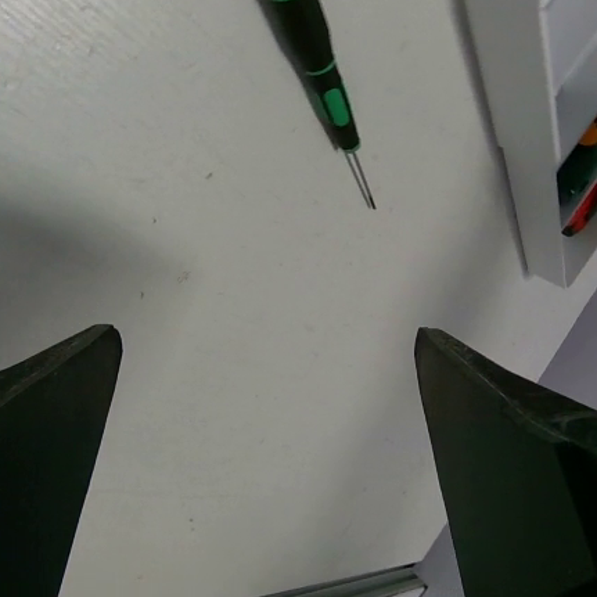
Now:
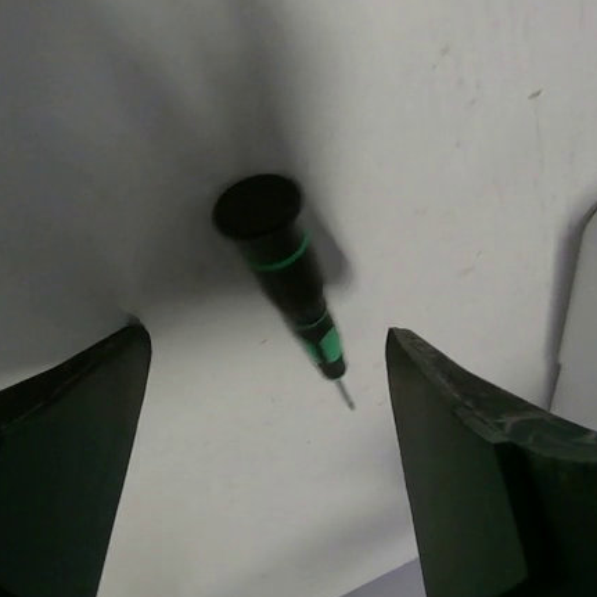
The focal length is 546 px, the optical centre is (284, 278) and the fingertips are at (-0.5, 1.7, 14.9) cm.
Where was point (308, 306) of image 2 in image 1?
[313, 52]
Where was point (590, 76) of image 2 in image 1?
out of view
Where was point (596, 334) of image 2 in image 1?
[505, 79]
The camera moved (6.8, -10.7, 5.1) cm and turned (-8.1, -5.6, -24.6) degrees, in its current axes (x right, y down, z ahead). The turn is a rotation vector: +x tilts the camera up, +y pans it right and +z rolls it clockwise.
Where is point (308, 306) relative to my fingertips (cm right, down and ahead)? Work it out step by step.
Match in image 1: (313, 52)
Lens distortion: small
With the camera's turn undone = (313, 52) rotated by (8.1, 5.6, 24.6) degrees = (487, 1)
Parallax in y = 1 - 306 = -305 px
Pixels from centre = 1 - 278 = -277 px
Depth = (focal length · move down - pixels from centre · move ahead) / parallax = (546 · (-10.7) - (-277) · 5.1) / (-305) = (-5842.2 - (-1412.7)) / (-305) = -4429.5 / (-305) = 14.5 cm
Right of the camera = (x - centre x) · depth / focal length = (308 - 284) · 14.5 / 546 = 0.6 cm
Down from the camera = (y - centre y) · depth / focal length = (306 - 278) · 14.5 / 546 = 0.7 cm
Offset = (right, down, depth) - fingertips = (0.6, 0.7, 14.5) - (-0.5, 1.7, 14.9) = (1.1, -1.0, -0.4) cm
Between the fingers? yes
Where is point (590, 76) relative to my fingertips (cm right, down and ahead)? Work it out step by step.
Match in image 1: out of view, so can't triangulate
Depth ≈ 13.5 cm
Right of the camera = (x - centre x) · depth / focal length = (590 - 284) · 13.5 / 546 = 7.6 cm
Down from the camera = (y - centre y) · depth / focal length = (76 - 278) · 13.5 / 546 = -5.0 cm
Offset = (right, down, depth) - fingertips = (7.6, -5.0, 13.5) - (-0.5, 1.7, 14.9) = (8.1, -6.7, -1.4) cm
Between the fingers? no
